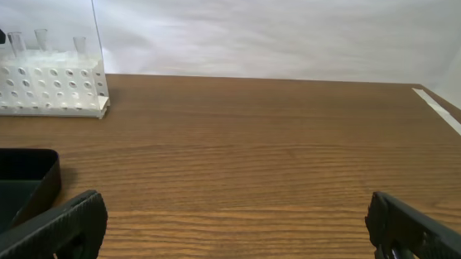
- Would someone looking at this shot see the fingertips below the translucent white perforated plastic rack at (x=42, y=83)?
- Yes.
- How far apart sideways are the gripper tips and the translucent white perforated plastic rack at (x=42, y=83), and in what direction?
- 31.3cm to the left.
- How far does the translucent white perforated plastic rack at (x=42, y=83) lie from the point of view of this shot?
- 40.6cm.
